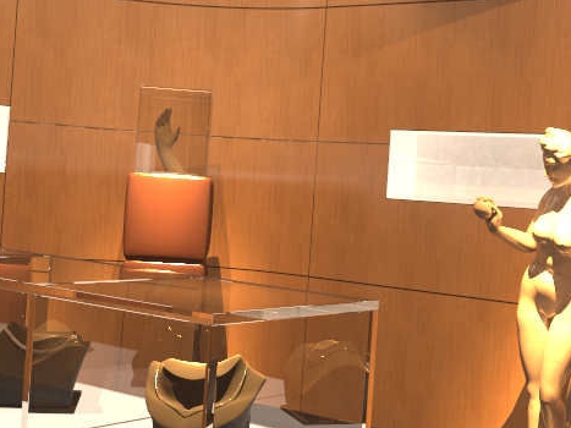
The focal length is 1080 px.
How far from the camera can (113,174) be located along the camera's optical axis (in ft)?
22.9

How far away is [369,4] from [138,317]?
439cm

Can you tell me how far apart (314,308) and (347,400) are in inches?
10.9

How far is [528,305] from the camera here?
5099mm

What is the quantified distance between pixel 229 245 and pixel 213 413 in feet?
15.4

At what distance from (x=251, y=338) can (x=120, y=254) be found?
15.6ft

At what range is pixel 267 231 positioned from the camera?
6.88 meters

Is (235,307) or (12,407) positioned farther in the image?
(12,407)

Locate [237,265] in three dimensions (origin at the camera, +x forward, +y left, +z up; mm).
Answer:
(6955, 300, -329)

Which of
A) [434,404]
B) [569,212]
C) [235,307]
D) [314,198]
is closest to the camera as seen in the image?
[235,307]

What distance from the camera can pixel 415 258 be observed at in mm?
6208

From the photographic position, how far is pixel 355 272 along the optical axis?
21.3ft

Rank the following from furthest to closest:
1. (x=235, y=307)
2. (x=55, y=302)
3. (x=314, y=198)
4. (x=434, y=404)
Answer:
1. (x=314, y=198)
2. (x=434, y=404)
3. (x=55, y=302)
4. (x=235, y=307)

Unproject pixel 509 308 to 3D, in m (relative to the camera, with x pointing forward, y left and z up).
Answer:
(5.81, -1.21, -0.51)

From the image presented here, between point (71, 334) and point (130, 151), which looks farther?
point (130, 151)

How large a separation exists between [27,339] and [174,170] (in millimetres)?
3629

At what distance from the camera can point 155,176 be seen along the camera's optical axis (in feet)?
20.3

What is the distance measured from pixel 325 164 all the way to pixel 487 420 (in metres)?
1.82

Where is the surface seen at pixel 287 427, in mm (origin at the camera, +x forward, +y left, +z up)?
(2470, -7, -480)

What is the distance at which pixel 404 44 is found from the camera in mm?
6283

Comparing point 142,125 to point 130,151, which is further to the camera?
point 130,151

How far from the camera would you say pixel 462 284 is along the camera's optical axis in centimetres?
600

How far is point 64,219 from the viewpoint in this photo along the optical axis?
690 cm
